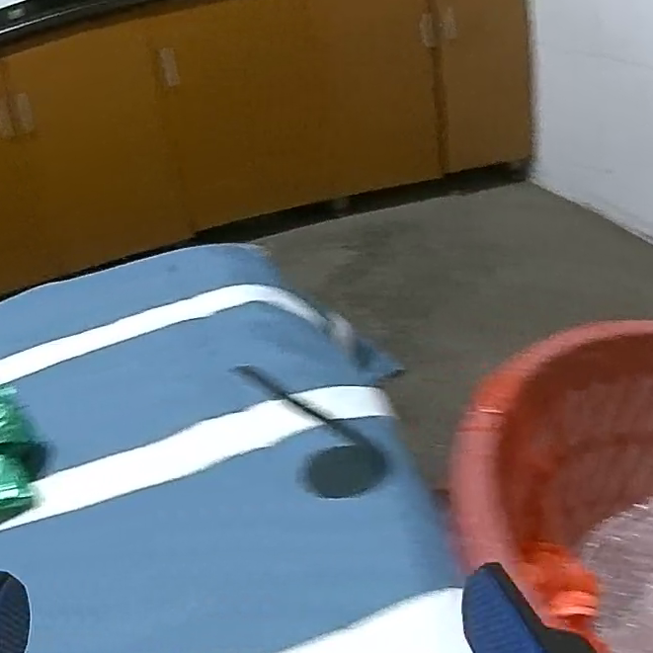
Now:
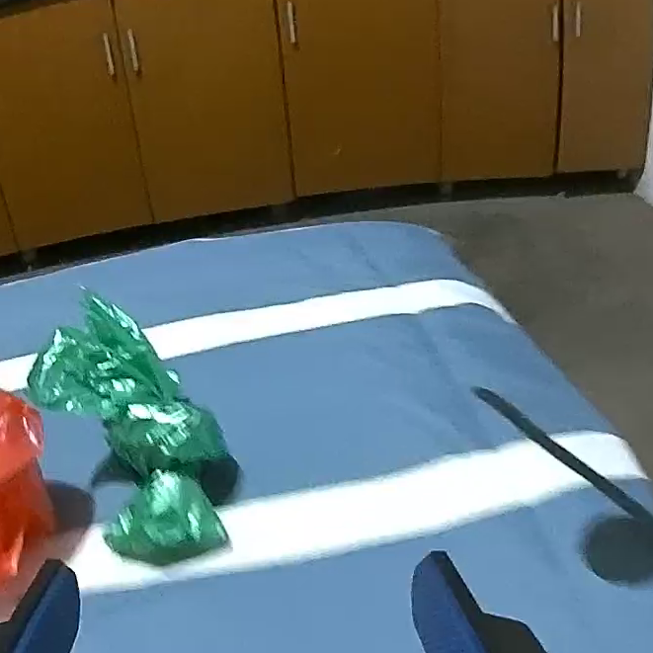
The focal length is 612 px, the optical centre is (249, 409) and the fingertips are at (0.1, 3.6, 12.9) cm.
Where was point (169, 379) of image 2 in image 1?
out of view
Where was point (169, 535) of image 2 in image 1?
out of view
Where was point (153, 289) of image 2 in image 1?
[11, 328]
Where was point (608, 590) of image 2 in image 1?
[326, 505]
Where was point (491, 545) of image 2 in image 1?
[230, 481]
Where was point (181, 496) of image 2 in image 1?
[1, 470]
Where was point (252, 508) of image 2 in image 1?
[60, 475]
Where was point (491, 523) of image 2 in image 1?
[231, 463]
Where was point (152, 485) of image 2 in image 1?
out of view
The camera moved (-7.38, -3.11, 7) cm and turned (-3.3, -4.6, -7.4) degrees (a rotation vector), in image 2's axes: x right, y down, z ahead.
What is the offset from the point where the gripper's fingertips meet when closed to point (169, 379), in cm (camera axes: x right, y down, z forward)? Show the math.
Match in image 1: out of view, so can't triangulate
Depth ≈ 23.8 cm
Right of the camera = (x - centre x) * depth / focal length = (169 - 249) * 23.8 / 612 = -3.1 cm
Down from the camera = (y - centre y) * depth / focal length = (379 - 409) * 23.8 / 612 = -1.2 cm
Offset = (right, down, depth) - fingertips = (-3.1, -1.2, 23.8) - (0.1, 3.6, 12.9) = (-3.2, -4.8, 10.9) cm
Between the fingers? no
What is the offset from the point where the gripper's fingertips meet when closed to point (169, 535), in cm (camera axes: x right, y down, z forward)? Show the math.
Match in image 1: out of view, so can't triangulate
Depth ≈ 20.7 cm
Right of the camera ≈ -2.8 cm
Down from the camera ≈ 4.4 cm
Offset = (right, down, depth) - fingertips = (-2.8, 4.4, 20.7) - (0.1, 3.6, 12.9) = (-2.9, 0.8, 7.8) cm
Between the fingers? no
